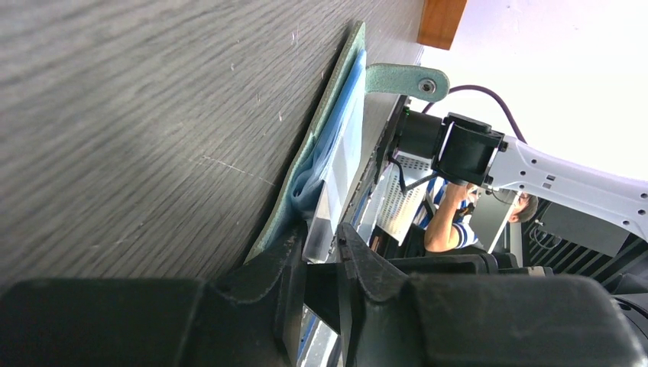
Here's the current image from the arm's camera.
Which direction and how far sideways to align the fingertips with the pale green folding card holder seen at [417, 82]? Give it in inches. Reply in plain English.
2 inches to the right to line up with the pale green folding card holder.

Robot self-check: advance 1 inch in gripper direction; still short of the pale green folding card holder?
yes

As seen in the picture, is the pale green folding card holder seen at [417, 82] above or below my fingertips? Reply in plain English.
In the picture, the pale green folding card holder seen at [417, 82] is above the fingertips.

